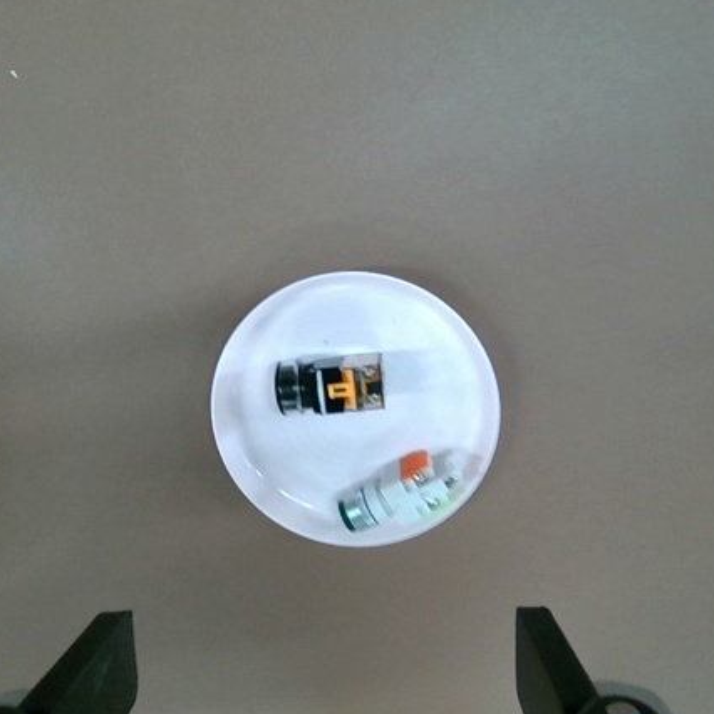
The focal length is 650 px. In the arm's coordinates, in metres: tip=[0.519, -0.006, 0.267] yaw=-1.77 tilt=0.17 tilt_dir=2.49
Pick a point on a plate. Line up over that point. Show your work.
Plate: pixel (299, 461)
Going straight down, the gripper lands at: (373, 380)
Offset right in the image ≈ -0.053 m
Offset up in the image ≈ -0.065 m
Image right, in the arm's axes = (cos(yaw), sin(yaw)) = (cos(-1.77), sin(-1.77)) = (-0.198, -0.980)
Image up, in the arm's axes = (-sin(yaw), cos(yaw)) = (0.980, -0.198)
Move = offset right × image right + offset up × image up = -0.053 × (-0.198, -0.980) + (-0.065) × (0.980, -0.198) = (-0.053, 0.065) m
Goal = tip + move = (0.519, -0.006) + (-0.053, 0.065) = (0.466, 0.059) m
Distance to move = √((-0.053)² + 0.065²) = 0.084 m
Lined up before the move (within 0.02 m)? 0.084 ≥ 0.02, so no
